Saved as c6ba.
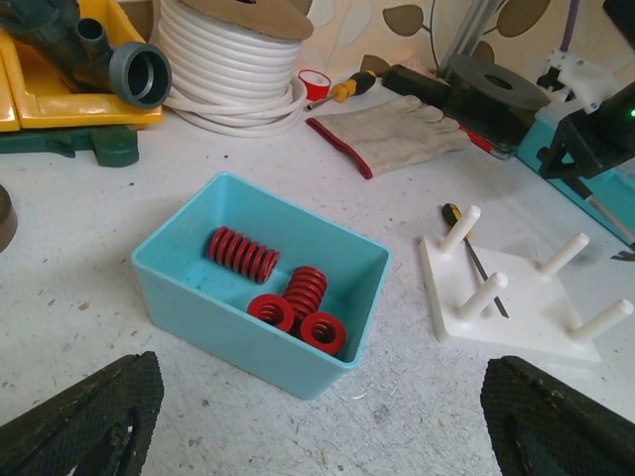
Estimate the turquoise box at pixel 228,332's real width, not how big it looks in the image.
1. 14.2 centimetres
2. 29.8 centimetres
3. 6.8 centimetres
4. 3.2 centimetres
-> 1
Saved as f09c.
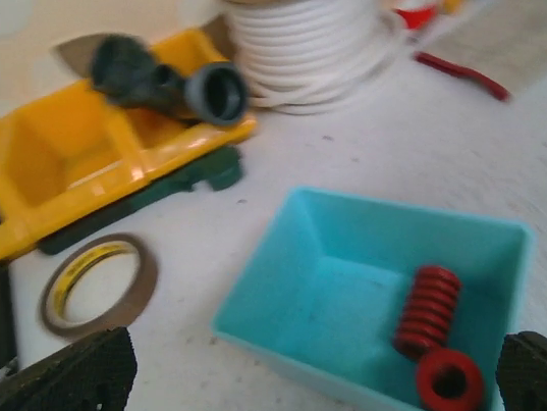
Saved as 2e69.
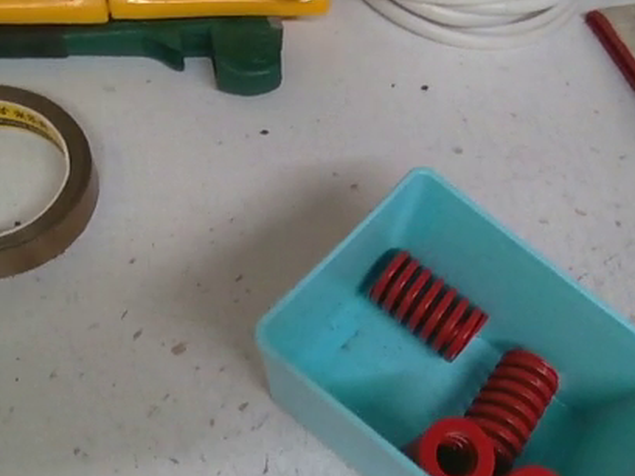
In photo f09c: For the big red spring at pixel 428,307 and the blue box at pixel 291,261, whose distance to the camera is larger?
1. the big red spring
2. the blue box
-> 2
